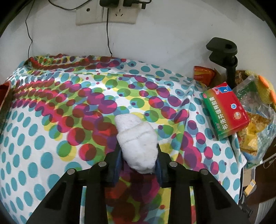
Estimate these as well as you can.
Any idea how wide the white sock at (x=136, y=139) is (m)?
Answer:
Approximately 0.036 meters
I'd like the distance from the camera to the white sock at (x=136, y=139). (Unit: m)
Answer:
Approximately 0.097 meters
